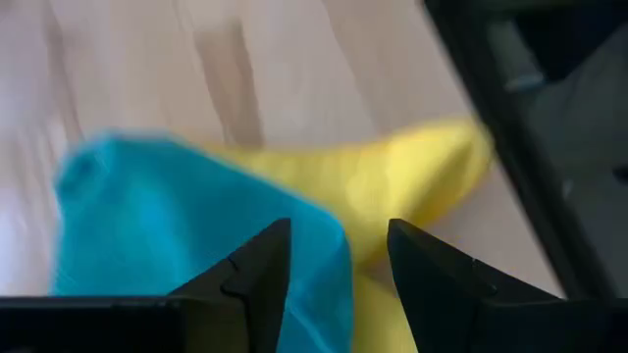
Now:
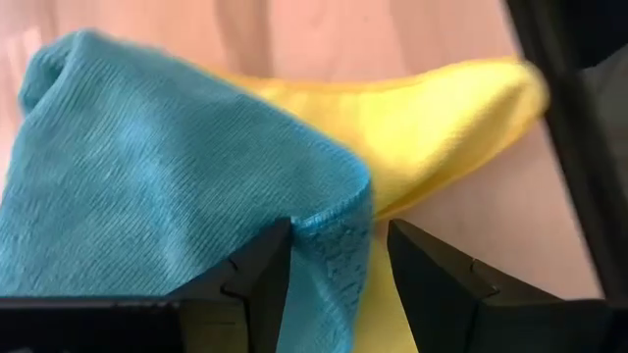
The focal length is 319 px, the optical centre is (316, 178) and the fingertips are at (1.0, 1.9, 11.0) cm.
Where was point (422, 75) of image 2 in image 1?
[388, 136]
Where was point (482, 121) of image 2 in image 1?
[442, 174]
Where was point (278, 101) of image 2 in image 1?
[269, 172]
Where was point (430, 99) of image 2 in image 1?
[396, 156]
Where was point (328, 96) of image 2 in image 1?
[311, 160]
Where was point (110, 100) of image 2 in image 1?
[133, 188]
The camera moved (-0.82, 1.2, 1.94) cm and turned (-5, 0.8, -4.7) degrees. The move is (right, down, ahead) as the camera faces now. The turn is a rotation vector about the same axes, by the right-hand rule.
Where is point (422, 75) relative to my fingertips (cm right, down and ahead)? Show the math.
In image 1: (388, 136)
Lens distortion: small
With the camera's turn undone = (388, 136) rotated by (5, -0.8, 4.7) degrees = (389, 113)
Parallax in y = 113 - 75 = 38 px
Pixels from centre = 113 - 178 = -65 px
Depth = (focal length * move down - pixels from centre * move ahead) / parallax = (319 * 1.2 - (-65) * 1.94) / 38 = (382.8 - (-126.1)) / 38 = 508.9 / 38 = 13.4 cm
Right of the camera = (x - centre x) * depth / focal length = (422 - 316) * 13.4 / 319 = 4.5 cm
Down from the camera = (y - centre y) * depth / focal length = (75 - 178) * 13.4 / 319 = -4.3 cm
Offset = (right, down, depth) - fingertips = (4.5, -4.3, 13.4) - (1.0, 1.9, 11.0) = (3.5, -6.2, 2.4) cm
Would the fingertips close on that exact spot? no
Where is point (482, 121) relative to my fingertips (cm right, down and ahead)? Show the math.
In image 1: (442, 174)
Lens distortion: small
With the camera's turn undone = (442, 174) rotated by (5, -0.8, 4.7) degrees = (438, 156)
Parallax in x = 438 - 482 = -44 px
Pixels from centre = 438 - 316 = 122 px
Depth = (focal length * move right - pixels from centre * move ahead) / parallax = (319 * (-0.82) - 122 * 1.94) / (-44) = (-261.58 - 236.68) / (-44) = -498.26 / (-44) = 11.3 cm
Right of the camera = (x - centre x) * depth / focal length = (482 - 316) * 11.3 / 319 = 5.9 cm
Down from the camera = (y - centre y) * depth / focal length = (121 - 178) * 11.3 / 319 = -2.0 cm
Offset = (right, down, depth) - fingertips = (5.9, -2.0, 11.3) - (1.0, 1.9, 11.0) = (4.9, -3.9, 0.3) cm
Would the fingertips close on that exact spot? no
